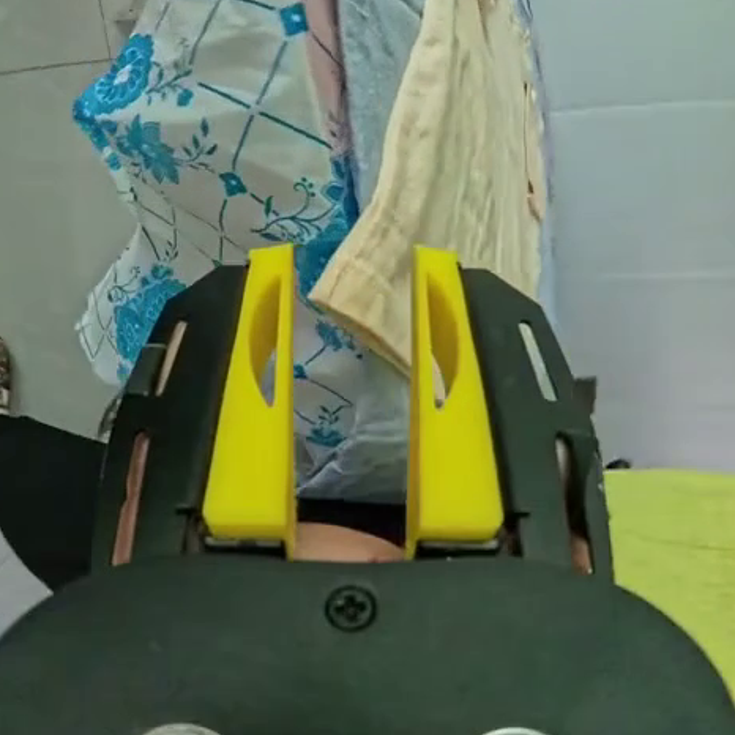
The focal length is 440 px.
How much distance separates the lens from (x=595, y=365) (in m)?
1.770

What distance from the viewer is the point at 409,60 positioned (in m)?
0.241

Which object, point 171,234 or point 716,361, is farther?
point 716,361

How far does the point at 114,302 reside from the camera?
34.1cm

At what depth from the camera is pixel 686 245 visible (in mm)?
1326

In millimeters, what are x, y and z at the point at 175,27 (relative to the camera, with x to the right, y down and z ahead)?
(-99, -168, 167)

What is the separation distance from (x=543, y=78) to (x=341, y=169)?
1.461m

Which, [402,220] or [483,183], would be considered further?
[483,183]

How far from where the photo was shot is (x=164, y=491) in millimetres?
69

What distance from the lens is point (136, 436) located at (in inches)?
3.00

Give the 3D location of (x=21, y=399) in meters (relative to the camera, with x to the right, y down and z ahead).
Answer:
(-0.798, 0.119, 0.859)

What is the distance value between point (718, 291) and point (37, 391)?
2.176 metres

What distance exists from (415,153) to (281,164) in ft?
0.282

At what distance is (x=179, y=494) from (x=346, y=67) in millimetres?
198

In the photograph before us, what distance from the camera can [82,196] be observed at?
0.879 metres

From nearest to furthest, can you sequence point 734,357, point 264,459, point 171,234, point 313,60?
point 264,459 < point 313,60 < point 171,234 < point 734,357

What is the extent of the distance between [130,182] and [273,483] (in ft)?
0.947

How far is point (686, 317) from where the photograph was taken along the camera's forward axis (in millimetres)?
1475

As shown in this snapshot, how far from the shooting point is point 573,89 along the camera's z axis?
3.915ft

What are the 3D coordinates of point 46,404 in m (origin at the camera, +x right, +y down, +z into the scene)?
(-0.774, 0.130, 0.927)

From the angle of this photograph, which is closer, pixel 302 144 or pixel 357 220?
pixel 302 144

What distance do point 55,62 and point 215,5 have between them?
968 millimetres

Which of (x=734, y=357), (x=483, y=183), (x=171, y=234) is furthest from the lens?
(x=734, y=357)
